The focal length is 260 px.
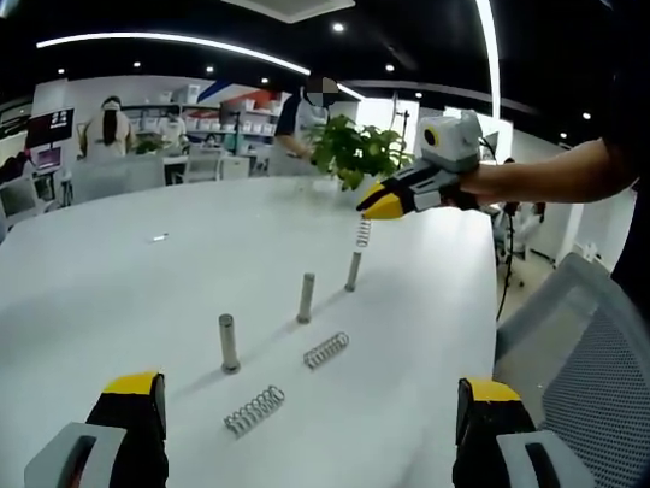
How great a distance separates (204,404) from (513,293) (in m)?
3.09

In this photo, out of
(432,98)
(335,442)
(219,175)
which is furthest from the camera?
(432,98)

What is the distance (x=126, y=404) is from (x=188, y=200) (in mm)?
804

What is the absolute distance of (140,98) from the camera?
9.634ft

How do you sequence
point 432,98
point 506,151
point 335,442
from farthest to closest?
point 432,98 → point 506,151 → point 335,442

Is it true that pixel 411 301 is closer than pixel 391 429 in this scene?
No

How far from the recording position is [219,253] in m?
0.41

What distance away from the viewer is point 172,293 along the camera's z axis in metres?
0.28

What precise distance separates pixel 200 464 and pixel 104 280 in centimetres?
31.4

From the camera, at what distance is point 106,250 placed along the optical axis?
35.4 centimetres

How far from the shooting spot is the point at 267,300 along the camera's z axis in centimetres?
30.5

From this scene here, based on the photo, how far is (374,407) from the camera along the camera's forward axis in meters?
0.18

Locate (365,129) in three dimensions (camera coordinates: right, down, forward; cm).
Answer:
(14.5, -41.2, 84.2)

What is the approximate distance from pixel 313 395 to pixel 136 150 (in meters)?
3.40

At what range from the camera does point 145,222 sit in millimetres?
514

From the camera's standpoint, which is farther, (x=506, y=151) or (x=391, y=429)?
(x=506, y=151)

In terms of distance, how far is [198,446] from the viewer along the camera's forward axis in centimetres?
11.8

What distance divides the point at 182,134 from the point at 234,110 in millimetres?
901

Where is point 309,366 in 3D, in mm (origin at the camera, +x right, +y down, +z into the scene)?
(-14, 113, 215)

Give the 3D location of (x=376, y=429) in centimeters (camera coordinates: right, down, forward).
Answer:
(4.1, 14.3, 15.6)

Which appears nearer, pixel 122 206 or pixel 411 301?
pixel 411 301

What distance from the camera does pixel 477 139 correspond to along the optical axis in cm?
24.6

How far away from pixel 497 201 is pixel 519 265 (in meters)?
4.00
